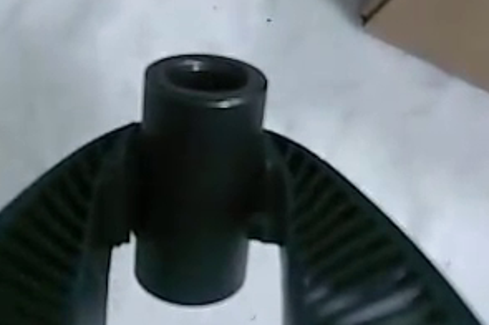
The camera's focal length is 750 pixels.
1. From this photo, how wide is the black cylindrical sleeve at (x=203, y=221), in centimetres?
Around 1.9 centimetres across.
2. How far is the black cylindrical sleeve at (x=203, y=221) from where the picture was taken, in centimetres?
Estimated at 12.1 centimetres.
